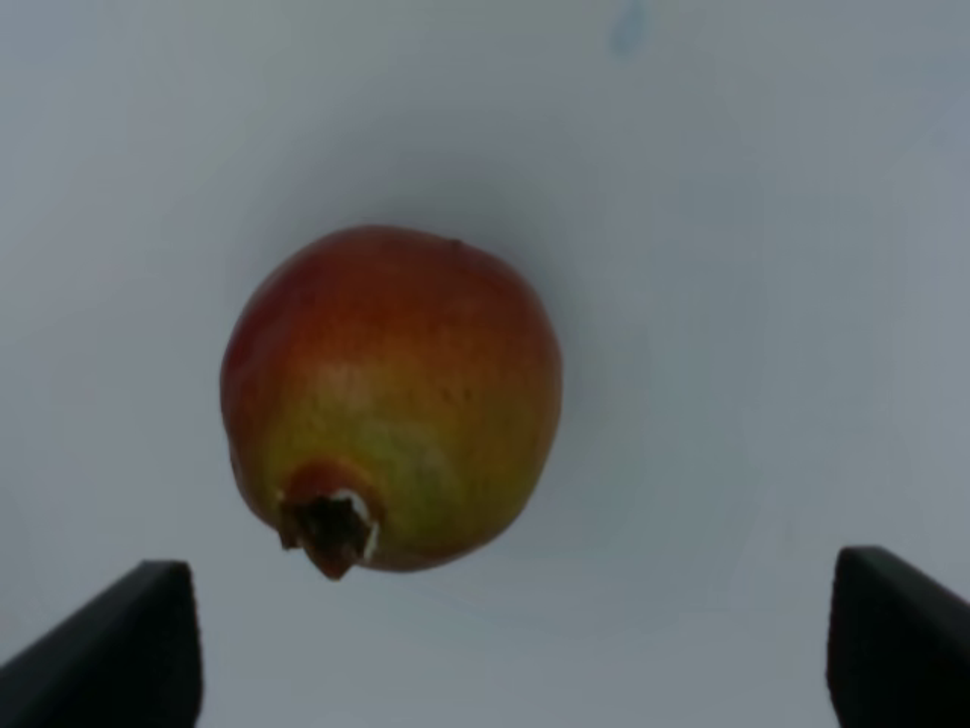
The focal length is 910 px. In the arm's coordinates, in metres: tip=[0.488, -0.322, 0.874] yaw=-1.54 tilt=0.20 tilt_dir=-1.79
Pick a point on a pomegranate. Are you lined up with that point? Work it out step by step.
Pomegranate: at (393, 398)
Spot straight below the gripper: (439, 382)
Error right in the picture ~ -0.009 m
Error up in the picture ~ -0.002 m
Picture right, in the arm's axes = (cos(yaw), sin(yaw)) = (cos(-1.54), sin(-1.54)) = (0.031, -1.000)
Picture up, in the arm's axes = (-sin(yaw), cos(yaw)) = (1.000, 0.031)
Move = error right * picture right + error up * picture up = -0.009 * (0.031, -1.000) + (-0.002) * (1.000, 0.031) = (-0.002, 0.009) m
Target = tip + move = (0.488, -0.322) + (-0.002, 0.009) = (0.486, -0.313) m
Length of the move = sqrt((-0.002)**2 + 0.009**2) = 0.009 m
Lined up (within 0.02 m)? 0.009 < 0.02, so yes
